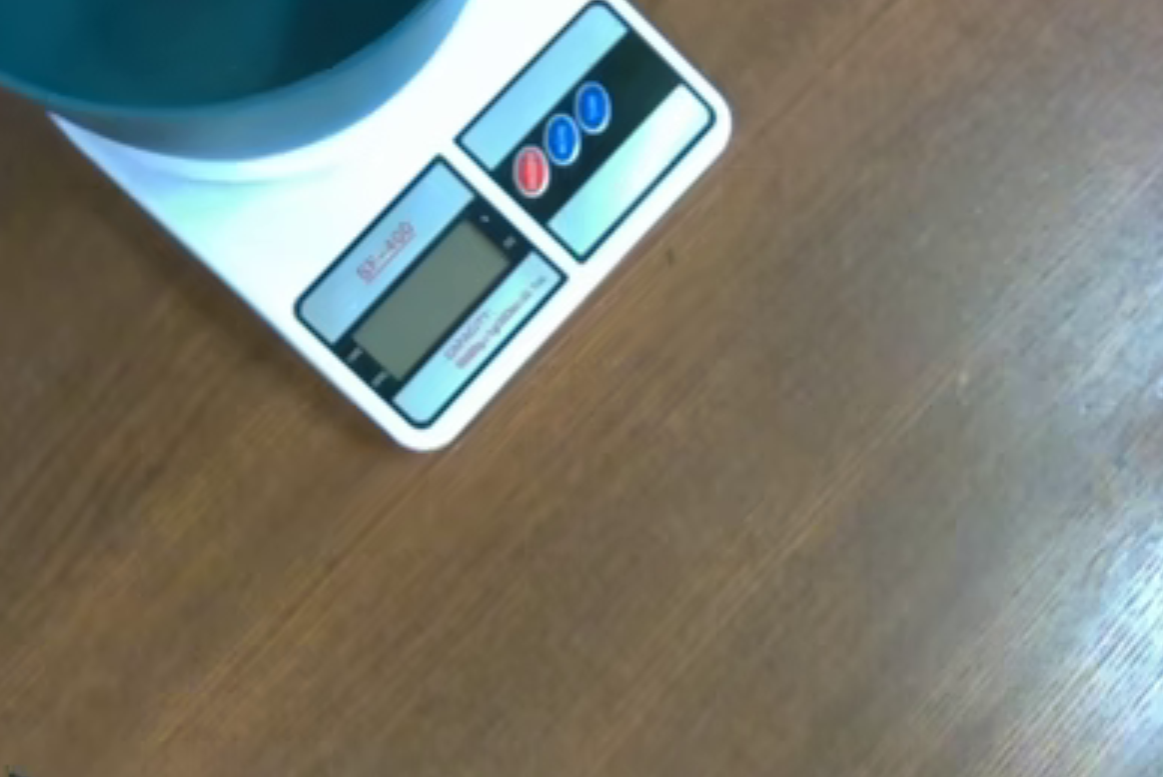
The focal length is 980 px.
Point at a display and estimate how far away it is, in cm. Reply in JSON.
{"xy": [400, 331], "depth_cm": 30.2}
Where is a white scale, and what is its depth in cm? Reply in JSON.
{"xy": [415, 241], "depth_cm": 30.3}
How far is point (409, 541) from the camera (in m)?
0.315
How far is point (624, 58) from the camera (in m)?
0.311
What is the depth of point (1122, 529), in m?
0.322
